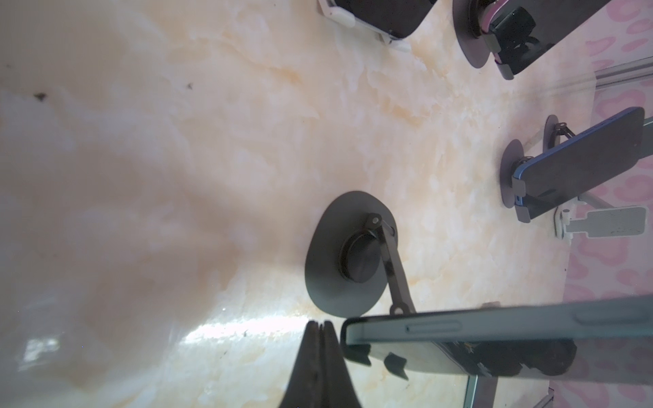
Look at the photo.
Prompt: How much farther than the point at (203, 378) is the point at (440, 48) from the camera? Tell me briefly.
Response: That's about 3.4 inches.

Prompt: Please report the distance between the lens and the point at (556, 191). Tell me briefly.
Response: The depth is 10.6 inches.

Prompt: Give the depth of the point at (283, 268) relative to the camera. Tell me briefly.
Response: Depth: 5.3 inches.

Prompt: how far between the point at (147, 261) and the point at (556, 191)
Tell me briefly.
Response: Straight line: 15.5 inches.

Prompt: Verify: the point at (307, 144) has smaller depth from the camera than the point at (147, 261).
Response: No.

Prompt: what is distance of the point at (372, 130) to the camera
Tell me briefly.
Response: The depth is 6.4 inches.

